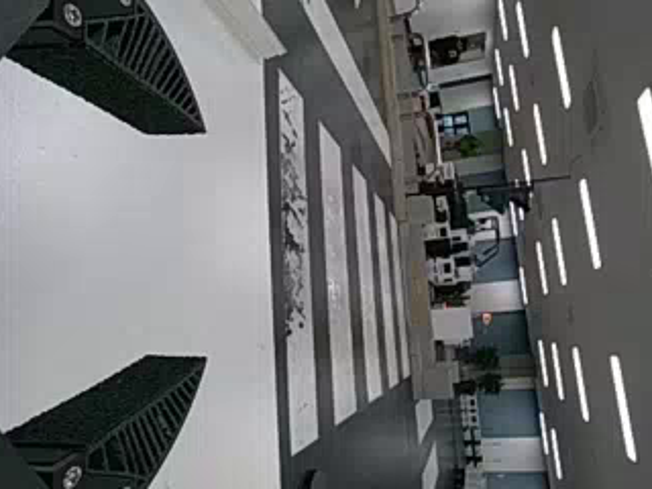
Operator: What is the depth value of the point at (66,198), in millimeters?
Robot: About 326 mm.
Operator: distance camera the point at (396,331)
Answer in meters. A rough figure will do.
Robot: Approximately 5.51 m.
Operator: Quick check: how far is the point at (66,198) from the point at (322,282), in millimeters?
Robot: Looks like 2784 mm.
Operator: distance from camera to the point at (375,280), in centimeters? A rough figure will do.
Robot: About 473 cm from the camera.
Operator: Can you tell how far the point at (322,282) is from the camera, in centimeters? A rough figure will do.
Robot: Roughly 309 cm.
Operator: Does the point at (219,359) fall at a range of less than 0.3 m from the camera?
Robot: Nope.
